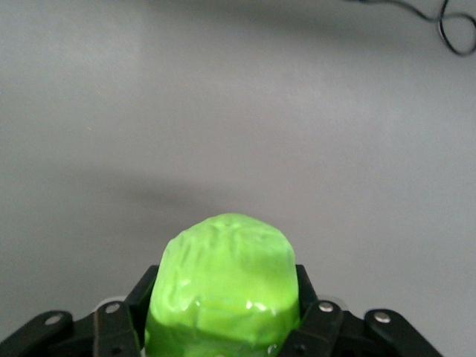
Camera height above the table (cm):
48.4
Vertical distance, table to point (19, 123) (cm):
0.0
